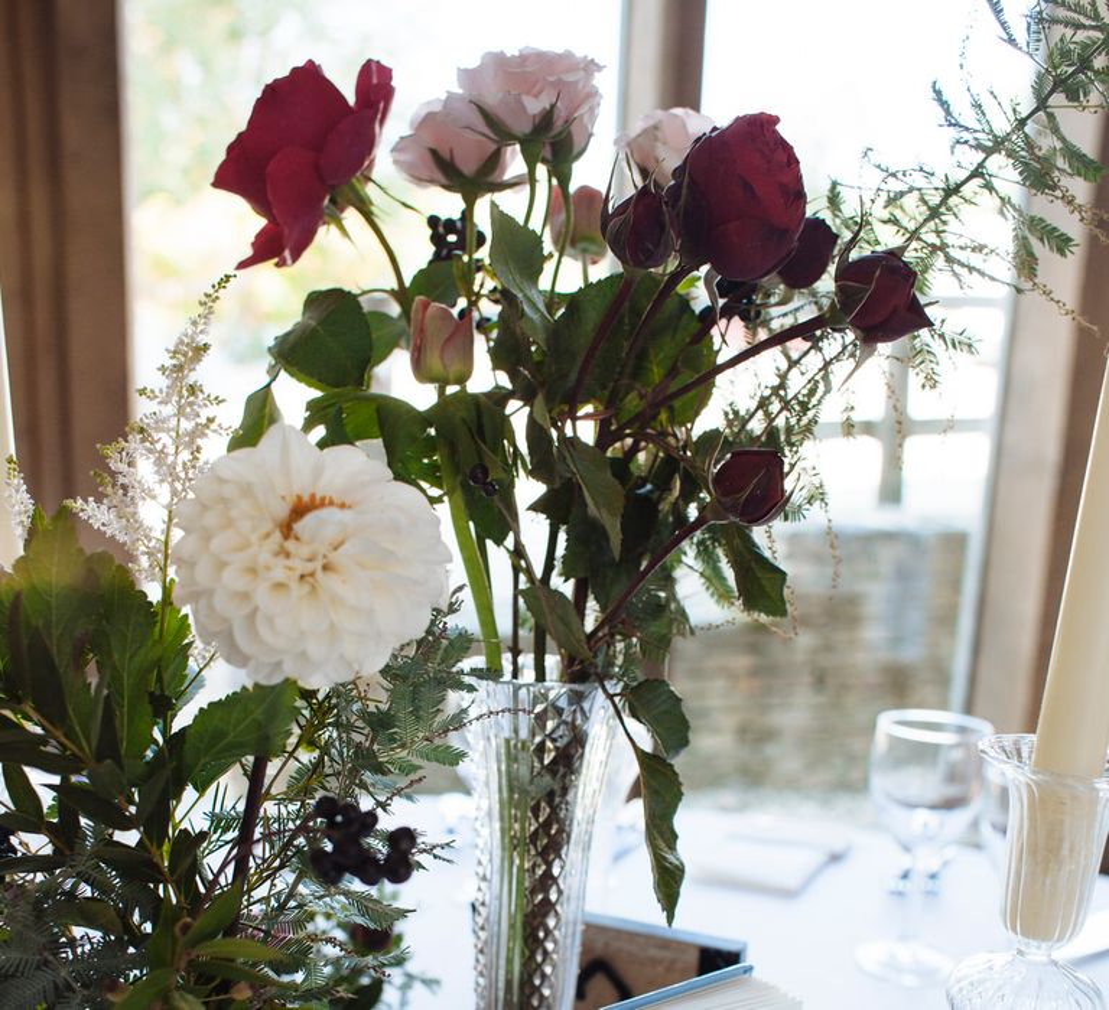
Find the depth of the white napkin seen at (767,854). -> The white napkin seen at (767,854) appears at a camera distance of 115.6 cm.
Does a 7 cm opening suffice to grasp the white dahlia seen at (306,560) across its width? -> No.
Tell me which of the stemmed glass seen at (922,818) and the white astilbe flower seen at (159,453) sits nearer to the lens. -> When the stemmed glass seen at (922,818) and the white astilbe flower seen at (159,453) are compared by distance to the camera, the closer is the white astilbe flower.
